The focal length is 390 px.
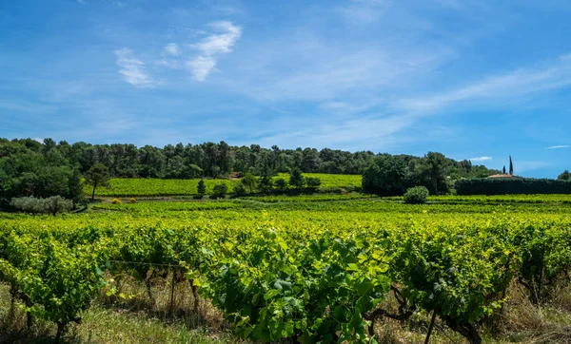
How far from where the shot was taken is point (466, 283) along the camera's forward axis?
5.27m

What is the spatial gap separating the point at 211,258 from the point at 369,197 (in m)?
66.8

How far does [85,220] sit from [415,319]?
19317 mm

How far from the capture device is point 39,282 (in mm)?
6211

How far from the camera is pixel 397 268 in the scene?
6.26m

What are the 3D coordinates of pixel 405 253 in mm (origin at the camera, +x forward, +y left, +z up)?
(5988, -1866, -1261)

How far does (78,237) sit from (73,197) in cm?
5901

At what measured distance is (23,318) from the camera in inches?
284

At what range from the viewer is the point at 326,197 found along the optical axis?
220ft

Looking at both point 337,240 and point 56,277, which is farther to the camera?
point 56,277

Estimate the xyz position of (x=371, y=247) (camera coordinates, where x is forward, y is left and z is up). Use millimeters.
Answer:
(4535, -1011, -888)

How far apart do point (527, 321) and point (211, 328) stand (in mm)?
5447

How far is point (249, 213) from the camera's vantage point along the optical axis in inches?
1470

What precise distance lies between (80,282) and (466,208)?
45.2 metres

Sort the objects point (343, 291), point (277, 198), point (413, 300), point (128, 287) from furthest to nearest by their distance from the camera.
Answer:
point (277, 198) → point (128, 287) → point (413, 300) → point (343, 291)

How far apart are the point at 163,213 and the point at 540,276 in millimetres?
39956

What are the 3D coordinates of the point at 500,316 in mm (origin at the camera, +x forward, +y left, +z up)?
(6859, -3811, -2577)

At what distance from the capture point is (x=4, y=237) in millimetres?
12352

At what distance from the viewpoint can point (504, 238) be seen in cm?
837

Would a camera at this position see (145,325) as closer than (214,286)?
No

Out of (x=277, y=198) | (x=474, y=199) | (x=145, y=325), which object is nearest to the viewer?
(x=145, y=325)

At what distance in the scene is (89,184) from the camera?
7669 centimetres
